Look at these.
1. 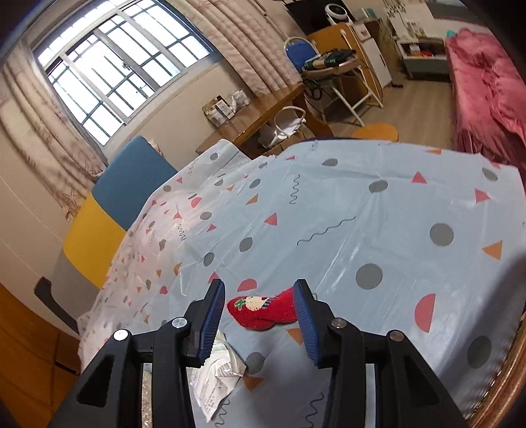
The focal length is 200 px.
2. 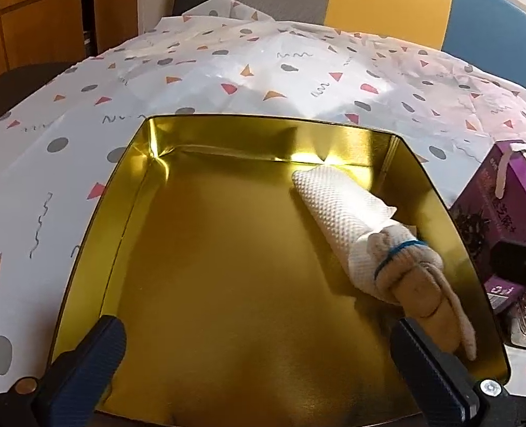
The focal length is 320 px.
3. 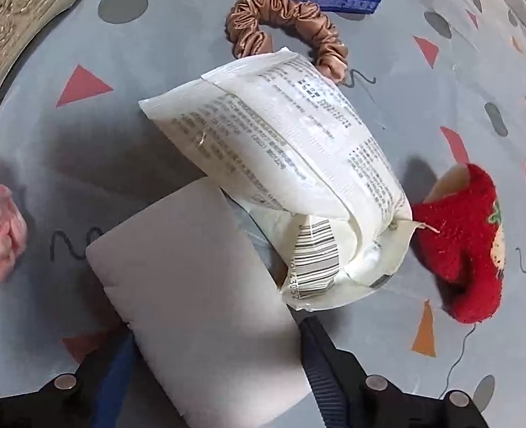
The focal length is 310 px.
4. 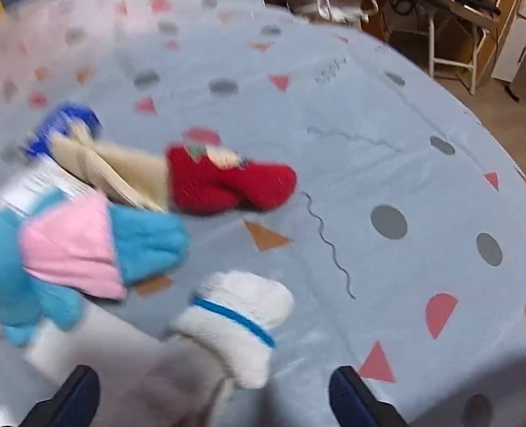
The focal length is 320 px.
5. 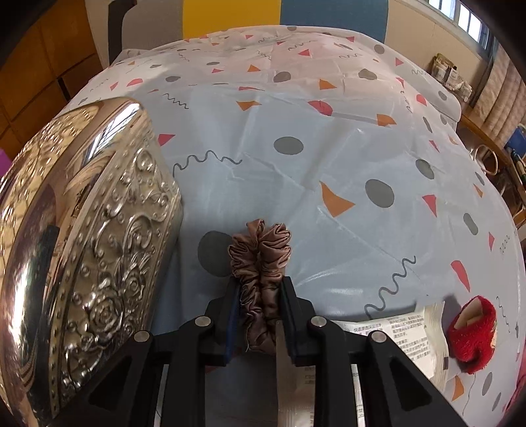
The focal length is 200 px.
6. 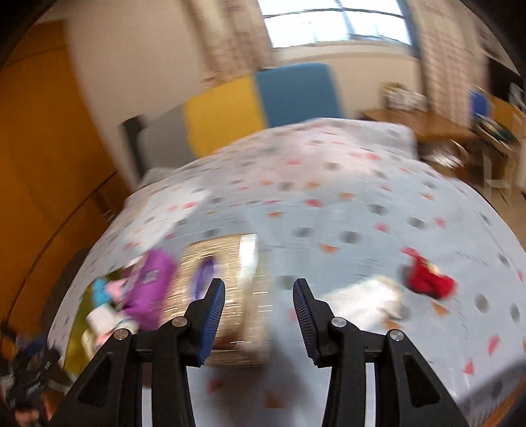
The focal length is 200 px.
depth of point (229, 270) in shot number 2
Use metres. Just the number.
0.246
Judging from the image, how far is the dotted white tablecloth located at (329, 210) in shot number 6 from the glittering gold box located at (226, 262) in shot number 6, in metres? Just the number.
0.267
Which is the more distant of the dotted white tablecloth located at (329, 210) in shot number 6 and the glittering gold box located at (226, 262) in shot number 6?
dotted white tablecloth
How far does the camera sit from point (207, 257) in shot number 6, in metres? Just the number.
0.273
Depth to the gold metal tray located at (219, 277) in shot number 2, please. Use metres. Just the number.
0.241
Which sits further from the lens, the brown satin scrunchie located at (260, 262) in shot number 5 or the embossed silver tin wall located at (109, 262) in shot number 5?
brown satin scrunchie
